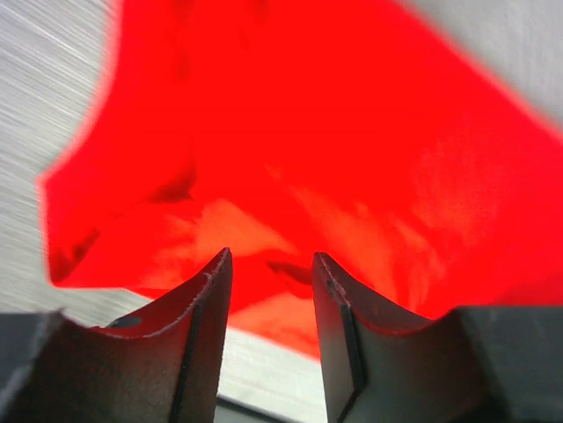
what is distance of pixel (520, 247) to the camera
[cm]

around 20.9 cm

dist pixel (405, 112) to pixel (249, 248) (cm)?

around 11.4 cm

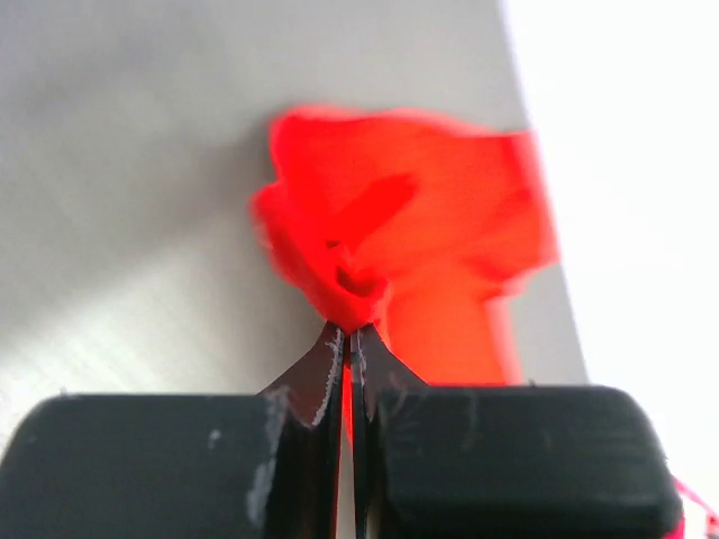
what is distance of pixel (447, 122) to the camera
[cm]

around 42.8 cm

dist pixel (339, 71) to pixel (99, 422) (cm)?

around 35.4 cm

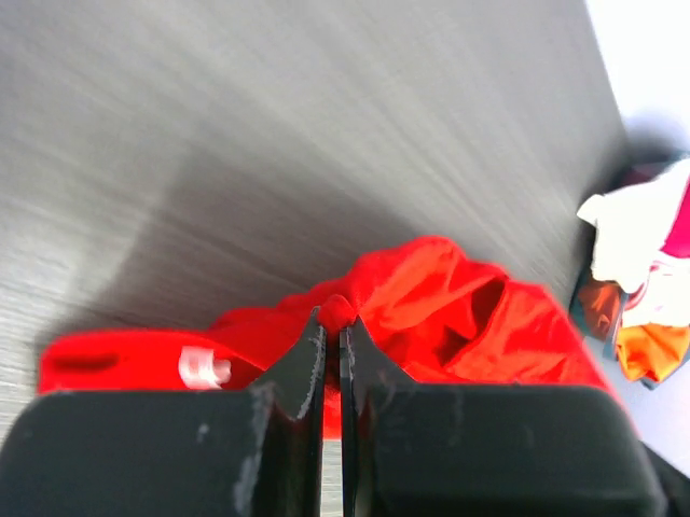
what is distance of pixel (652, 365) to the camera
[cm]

around 69.3 cm

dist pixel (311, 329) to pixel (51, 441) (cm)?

around 8.8 cm

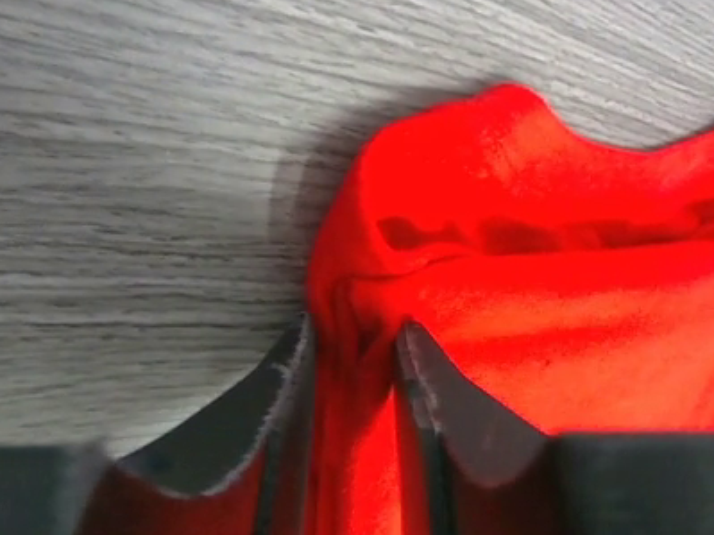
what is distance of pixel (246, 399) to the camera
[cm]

around 9.9 cm

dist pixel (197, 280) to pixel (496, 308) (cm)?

around 7.6 cm

